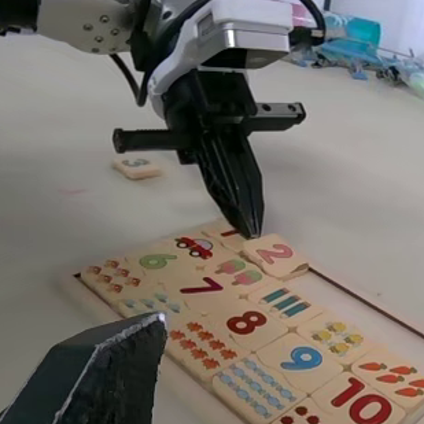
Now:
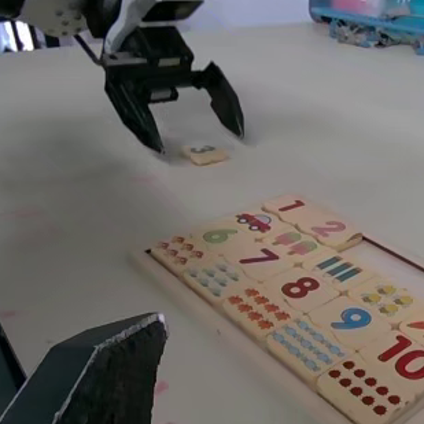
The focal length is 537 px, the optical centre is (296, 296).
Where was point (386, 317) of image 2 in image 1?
[337, 357]
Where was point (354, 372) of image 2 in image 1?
[307, 419]
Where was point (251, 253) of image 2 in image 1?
[193, 281]
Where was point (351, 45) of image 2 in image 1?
[288, 63]
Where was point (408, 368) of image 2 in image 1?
[362, 414]
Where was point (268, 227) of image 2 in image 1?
[209, 253]
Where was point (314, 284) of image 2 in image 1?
[261, 319]
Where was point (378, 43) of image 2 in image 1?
[314, 63]
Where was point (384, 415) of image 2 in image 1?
out of view
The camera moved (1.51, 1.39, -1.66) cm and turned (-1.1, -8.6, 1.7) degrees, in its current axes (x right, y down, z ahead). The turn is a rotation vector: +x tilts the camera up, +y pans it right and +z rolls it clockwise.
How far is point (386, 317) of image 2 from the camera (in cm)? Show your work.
Same point in image 1: (337, 357)
Lens distortion: small
With the camera's turn undone = (337, 357) rotated by (1.1, 8.6, -1.7) degrees = (421, 345)
Disparity in x = 421 - 386 = 35 px
Pixels from centre = 421 - 296 = 125 px
Depth = (focal length × move right - pixels from centre × move ahead) / disparity = (537 × 1.51 - 125 × (-1.66)) / 35 = (810.87 - (-207.5)) / 35 = 1018.37 / 35 = 29.1 cm
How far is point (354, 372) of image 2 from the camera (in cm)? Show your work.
Same point in image 1: (307, 419)
Lens distortion: small
With the camera's turn undone = (307, 419) rotated by (1.1, 8.6, -1.7) degrees = (392, 408)
Disparity in x = 392 - 354 = 38 px
Pixels from centre = 392 - 296 = 96 px
Depth = (focal length × move right - pixels from centre × move ahead) / disparity = (537 × 1.51 - 96 × (-1.66)) / 38 = (810.87 - (-159.36)) / 38 = 970.23 / 38 = 25.5 cm
